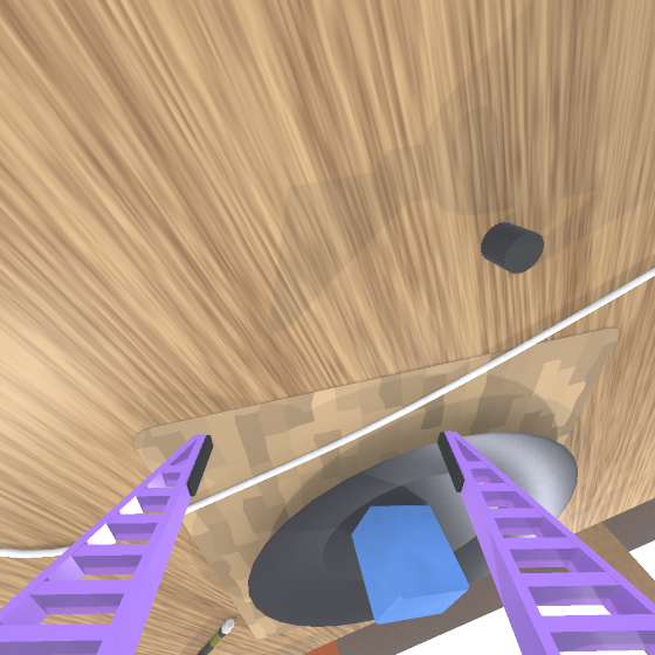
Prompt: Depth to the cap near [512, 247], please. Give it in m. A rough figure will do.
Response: 0.13 m

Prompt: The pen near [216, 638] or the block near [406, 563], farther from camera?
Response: the pen

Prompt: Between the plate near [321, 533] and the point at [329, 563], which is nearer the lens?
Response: the plate near [321, 533]

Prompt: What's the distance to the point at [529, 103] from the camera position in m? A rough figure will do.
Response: 0.12 m

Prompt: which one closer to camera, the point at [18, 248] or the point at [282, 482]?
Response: the point at [18, 248]

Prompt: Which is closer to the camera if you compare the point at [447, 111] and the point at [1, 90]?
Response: the point at [1, 90]

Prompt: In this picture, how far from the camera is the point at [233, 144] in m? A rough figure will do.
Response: 0.10 m

